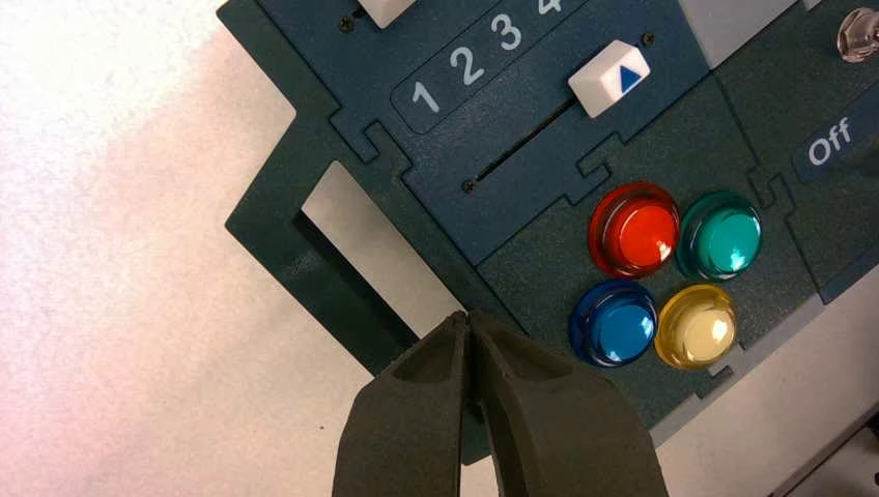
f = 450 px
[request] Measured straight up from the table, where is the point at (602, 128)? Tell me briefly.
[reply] Its height is 3.4 in.
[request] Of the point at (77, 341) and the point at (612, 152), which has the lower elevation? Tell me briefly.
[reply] The point at (77, 341) is lower.
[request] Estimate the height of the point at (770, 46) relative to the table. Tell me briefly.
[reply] Its height is 3.4 in.
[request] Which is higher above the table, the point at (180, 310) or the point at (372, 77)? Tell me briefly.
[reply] The point at (372, 77) is higher.
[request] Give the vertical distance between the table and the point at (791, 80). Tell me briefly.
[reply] Its height is 3.4 in.
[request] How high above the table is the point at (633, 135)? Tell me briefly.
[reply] Its height is 3.4 in.
